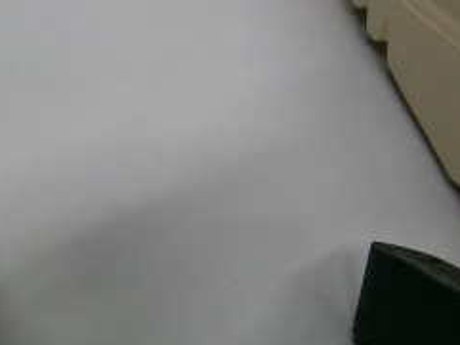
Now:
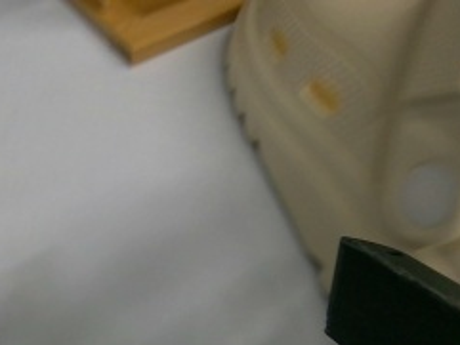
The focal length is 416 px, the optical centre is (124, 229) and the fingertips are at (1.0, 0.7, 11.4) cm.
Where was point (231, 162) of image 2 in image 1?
[346, 67]
